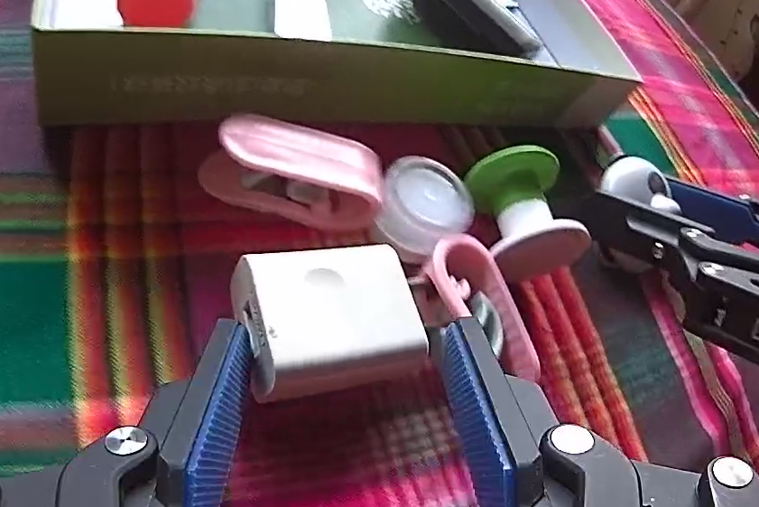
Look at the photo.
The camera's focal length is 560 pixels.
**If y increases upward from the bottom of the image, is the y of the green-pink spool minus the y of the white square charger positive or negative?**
Positive

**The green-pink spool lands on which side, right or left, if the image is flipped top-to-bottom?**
Right

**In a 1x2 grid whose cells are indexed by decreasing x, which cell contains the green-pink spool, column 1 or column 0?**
Column 0

